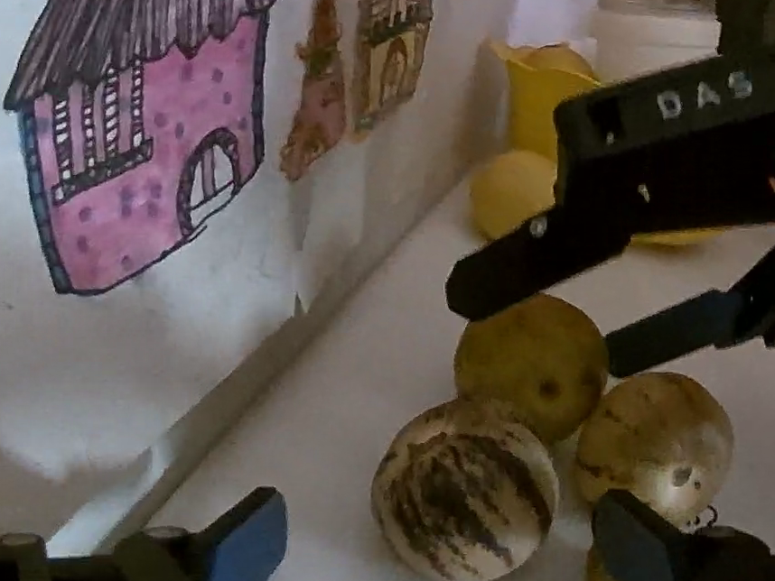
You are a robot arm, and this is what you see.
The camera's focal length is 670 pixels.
Check which of the round striped fruit at column 467, row 487 and the dull yellow-green round fruit at column 658, row 438 is farther from the camera.
A. the dull yellow-green round fruit
B. the round striped fruit
A.
How wide must the gripper open to fit around the round striped fruit at column 467, row 487?
A. 4.4 centimetres
B. 2.7 centimetres
C. 7.5 centimetres
D. 1.6 centimetres
A.
